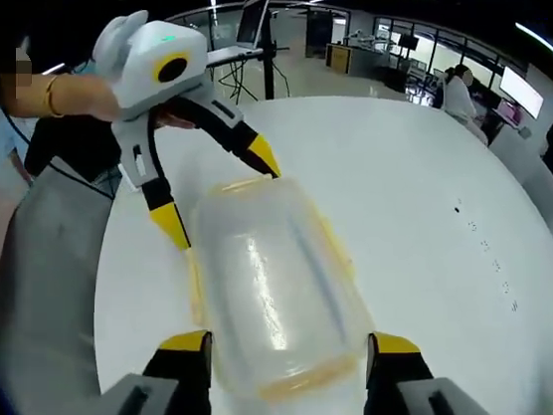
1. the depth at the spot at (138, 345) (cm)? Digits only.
15.7
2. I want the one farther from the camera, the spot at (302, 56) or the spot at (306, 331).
spot at (302, 56)
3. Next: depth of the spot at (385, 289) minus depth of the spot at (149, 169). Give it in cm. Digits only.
5.1
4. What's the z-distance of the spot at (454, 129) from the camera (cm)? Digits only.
54.3
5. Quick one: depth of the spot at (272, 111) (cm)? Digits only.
49.6
